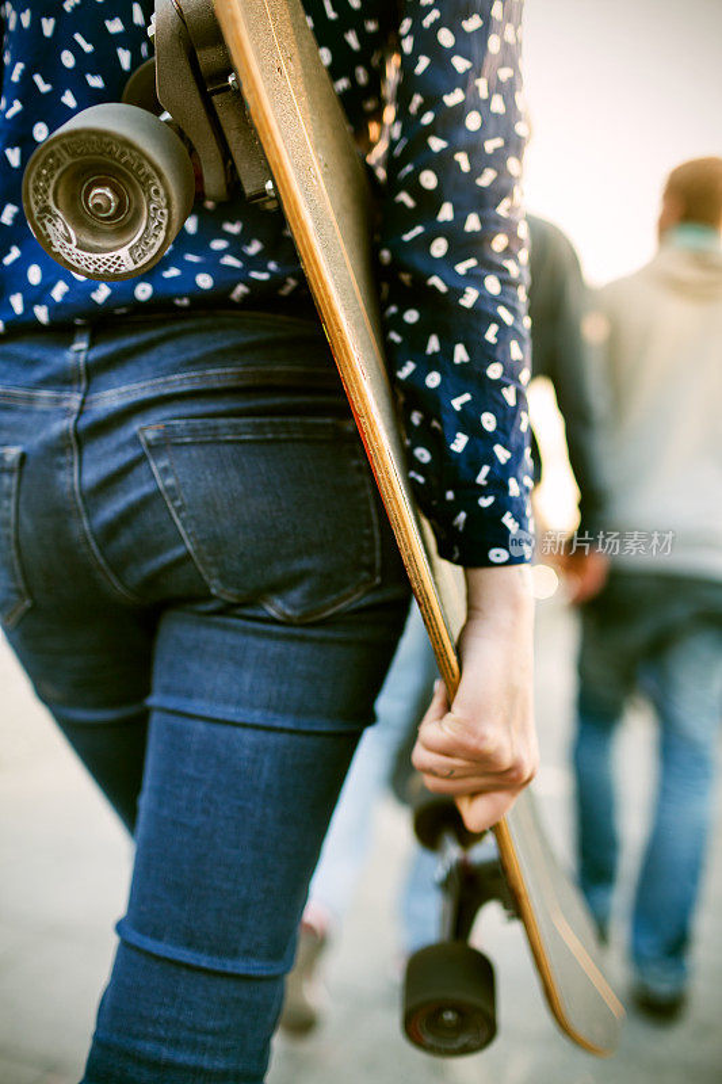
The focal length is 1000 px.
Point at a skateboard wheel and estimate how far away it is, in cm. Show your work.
Location: (109, 191)
Edges: (64, 266), (155, 117)
Size in the image = √((155 - 64)² + (266 - 117)²) = 175 px
True size ≈ 9.2 cm
Depth = focal length × true size / size in the image = 1000 × 9.2 / 175 = 52.6 cm
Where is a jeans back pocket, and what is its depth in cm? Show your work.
Location: (272, 508)
Edges: (145, 427), (378, 581)
Size in the image = √((378 - 145)² + (581 - 427)²) = 279 px
True size ≈ 16.9 cm
Depth = focal length × true size / size in the image = 1000 × 16.9 / 279 = 60.6 cm
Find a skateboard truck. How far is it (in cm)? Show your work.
Location: (453, 961)
Edges: (450, 1056), (455, 806)
Size in the image = √((455 - 450)² + (1056 - 806)²) = 250 px
True size ≈ 20.0 cm
Depth = focal length × true size / size in the image = 1000 × 20.0 / 250 = 80.0 cm
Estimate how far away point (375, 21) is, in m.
0.623
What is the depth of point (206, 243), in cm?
59.7
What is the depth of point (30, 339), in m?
0.631
